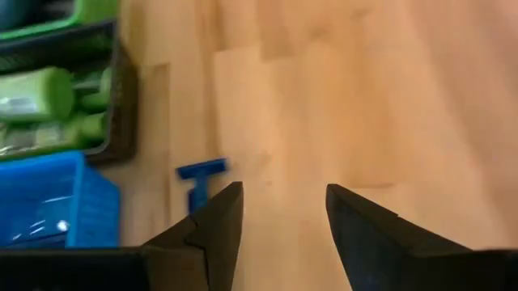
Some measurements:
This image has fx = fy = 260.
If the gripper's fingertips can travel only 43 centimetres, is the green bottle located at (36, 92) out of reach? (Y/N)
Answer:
N.
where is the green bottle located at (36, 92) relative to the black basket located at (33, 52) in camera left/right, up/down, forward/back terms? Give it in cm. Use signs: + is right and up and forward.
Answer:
(2.7, -3.9, -2.8)
